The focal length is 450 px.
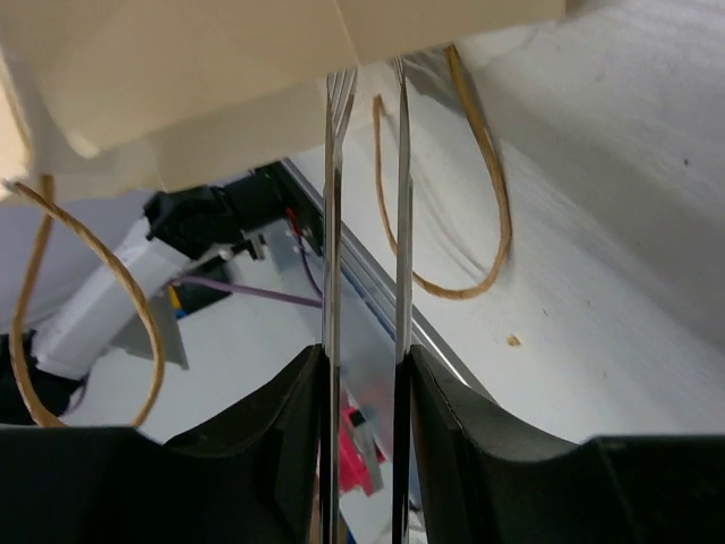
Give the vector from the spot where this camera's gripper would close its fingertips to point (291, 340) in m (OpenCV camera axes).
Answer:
(-0.468, 0.343, 2.474)

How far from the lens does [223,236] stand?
48.3 centimetres

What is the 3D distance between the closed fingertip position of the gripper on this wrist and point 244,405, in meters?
0.066

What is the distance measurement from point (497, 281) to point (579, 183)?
0.257 ft

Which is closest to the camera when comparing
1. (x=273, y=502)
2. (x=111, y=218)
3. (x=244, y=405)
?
(x=273, y=502)

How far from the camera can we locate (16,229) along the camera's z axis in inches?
25.24

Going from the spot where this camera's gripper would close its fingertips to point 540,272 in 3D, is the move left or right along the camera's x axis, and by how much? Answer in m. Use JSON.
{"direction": "right", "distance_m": 0.070}

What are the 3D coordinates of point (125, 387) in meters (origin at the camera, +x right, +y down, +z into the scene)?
(-1.190, 0.521, 2.132)

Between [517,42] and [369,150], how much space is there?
0.149 m

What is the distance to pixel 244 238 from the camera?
496 mm

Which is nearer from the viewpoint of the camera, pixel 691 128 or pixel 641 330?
pixel 691 128

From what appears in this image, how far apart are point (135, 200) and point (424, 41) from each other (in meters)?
0.790

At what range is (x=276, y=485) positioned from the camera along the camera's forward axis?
70mm

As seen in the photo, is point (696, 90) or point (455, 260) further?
point (455, 260)

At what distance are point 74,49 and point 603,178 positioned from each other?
5.25 inches

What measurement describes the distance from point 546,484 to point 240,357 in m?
2.675

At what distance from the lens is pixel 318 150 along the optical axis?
14.98 inches

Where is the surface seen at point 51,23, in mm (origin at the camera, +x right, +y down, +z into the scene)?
(-54, -43, 74)

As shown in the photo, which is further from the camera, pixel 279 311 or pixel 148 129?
pixel 279 311

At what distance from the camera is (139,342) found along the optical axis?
3.166 ft

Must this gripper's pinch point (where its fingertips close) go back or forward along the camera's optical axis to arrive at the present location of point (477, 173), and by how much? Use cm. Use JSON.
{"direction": "forward", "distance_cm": 3.9}

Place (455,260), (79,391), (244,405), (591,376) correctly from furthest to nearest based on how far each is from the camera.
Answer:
(79,391)
(455,260)
(591,376)
(244,405)

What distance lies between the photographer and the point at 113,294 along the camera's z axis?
474mm

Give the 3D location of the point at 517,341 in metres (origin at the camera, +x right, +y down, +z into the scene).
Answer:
(0.072, 0.031, 0.221)

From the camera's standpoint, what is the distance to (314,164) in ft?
1.359

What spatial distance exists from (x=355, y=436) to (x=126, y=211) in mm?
614

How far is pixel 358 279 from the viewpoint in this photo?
434mm
